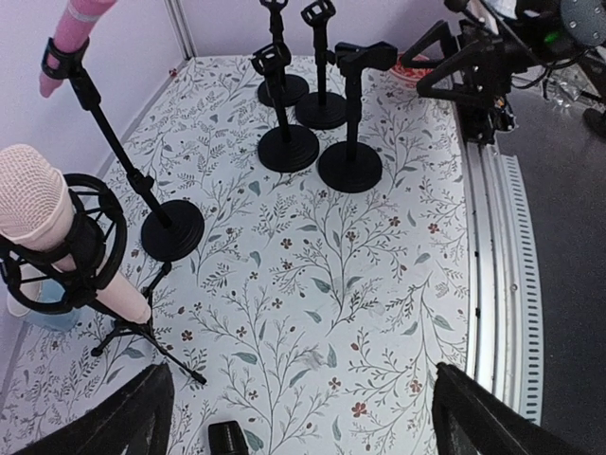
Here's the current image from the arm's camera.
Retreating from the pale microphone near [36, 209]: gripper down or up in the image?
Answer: down
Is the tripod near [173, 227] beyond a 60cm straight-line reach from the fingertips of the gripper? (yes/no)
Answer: No.
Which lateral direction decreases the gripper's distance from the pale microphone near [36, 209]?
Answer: left
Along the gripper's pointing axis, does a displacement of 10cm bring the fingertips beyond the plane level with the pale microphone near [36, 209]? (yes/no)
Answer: Yes.
